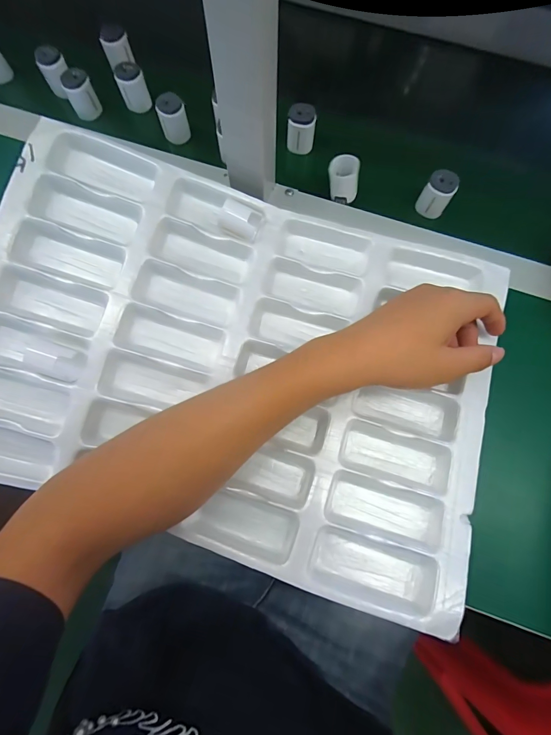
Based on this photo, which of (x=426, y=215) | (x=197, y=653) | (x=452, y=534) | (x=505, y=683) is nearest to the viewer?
(x=452, y=534)

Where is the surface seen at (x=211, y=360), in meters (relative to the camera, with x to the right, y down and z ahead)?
(-0.060, -0.007, 0.327)

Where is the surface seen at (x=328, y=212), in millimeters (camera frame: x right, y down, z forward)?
(55, -161, 363)

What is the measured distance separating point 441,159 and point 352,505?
3.062 ft

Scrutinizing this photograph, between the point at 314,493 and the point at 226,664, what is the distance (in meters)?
0.205

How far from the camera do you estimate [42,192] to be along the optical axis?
0.312m

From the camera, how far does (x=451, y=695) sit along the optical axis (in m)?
0.747

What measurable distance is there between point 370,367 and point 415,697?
92.0 cm

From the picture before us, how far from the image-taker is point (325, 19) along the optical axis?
765mm

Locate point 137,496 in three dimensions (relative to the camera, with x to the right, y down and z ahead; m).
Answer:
(-0.094, 0.088, 0.237)

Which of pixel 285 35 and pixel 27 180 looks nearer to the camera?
pixel 27 180

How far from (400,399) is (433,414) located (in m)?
0.032

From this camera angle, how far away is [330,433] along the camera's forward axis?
0.977 ft

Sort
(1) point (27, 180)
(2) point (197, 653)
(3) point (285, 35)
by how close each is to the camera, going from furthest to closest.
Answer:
(3) point (285, 35)
(2) point (197, 653)
(1) point (27, 180)

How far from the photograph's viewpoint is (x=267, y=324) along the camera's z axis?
34.1cm

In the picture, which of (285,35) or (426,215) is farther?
(285,35)

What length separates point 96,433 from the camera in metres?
0.312

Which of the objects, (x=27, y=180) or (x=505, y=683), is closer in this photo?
(x=27, y=180)

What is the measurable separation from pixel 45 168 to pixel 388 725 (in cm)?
65.8

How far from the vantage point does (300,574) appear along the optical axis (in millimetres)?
266

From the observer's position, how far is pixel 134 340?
0.319 m

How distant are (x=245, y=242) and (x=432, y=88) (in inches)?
31.49

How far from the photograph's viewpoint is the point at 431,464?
307 mm
